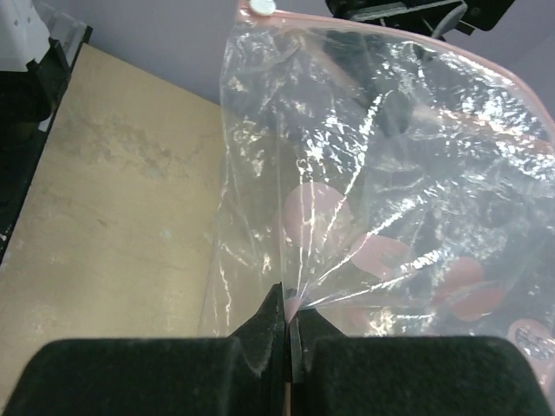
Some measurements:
How far away does the point at (131, 321) sit from the point where this was shot? About 0.475 m.
dist the point at (146, 225) to the point at (54, 150)? It's about 0.162 m.
checking depth order, the point at (67, 45) or the point at (62, 317) nearer the camera? The point at (62, 317) is closer.
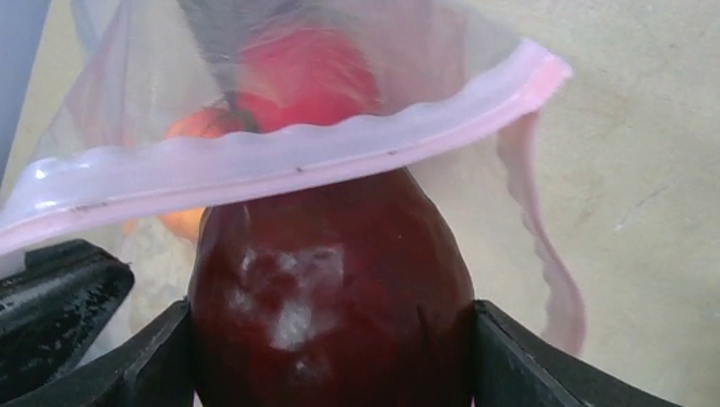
How far away does the point at (481, 283) sit from the point where this was shot? About 0.315 m.
dist the point at (629, 100) to the point at (481, 283)? It's about 0.118 m.
checking depth order, the point at (68, 366) or the point at (672, 388) nearer the camera? The point at (68, 366) is closer.
